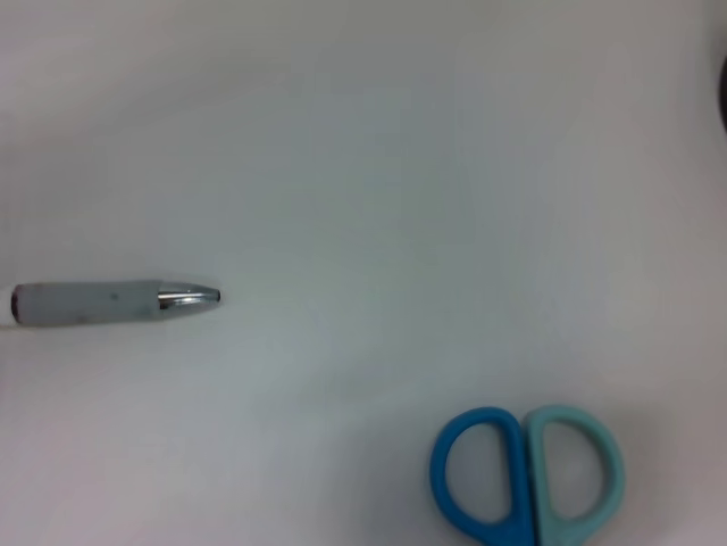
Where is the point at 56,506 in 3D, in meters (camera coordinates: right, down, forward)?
(-0.085, 0.063, 0.189)

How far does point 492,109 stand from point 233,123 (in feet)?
0.28

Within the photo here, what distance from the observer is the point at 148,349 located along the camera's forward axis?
20.0 centimetres

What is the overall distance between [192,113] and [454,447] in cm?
13.2

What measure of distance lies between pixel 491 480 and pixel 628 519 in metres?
0.04

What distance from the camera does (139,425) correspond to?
0.639ft

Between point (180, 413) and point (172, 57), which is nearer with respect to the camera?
point (180, 413)

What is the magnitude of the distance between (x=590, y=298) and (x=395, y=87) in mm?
92

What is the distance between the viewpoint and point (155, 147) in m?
0.22

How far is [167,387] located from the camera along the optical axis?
0.649ft

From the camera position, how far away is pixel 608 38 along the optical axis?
0.23m

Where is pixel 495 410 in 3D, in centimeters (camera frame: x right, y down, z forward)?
(3.5, 3.8, 19.6)

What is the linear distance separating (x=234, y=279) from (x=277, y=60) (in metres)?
0.07

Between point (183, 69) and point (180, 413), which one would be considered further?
point (183, 69)

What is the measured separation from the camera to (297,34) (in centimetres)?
23.0

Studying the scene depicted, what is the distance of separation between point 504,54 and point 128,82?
0.405 ft

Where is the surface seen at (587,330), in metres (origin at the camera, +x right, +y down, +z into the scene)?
(0.064, 0.016, 0.205)

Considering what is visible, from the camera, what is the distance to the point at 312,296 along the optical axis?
0.21 metres

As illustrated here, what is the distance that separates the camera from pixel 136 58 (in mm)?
227

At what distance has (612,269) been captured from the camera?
21.0cm
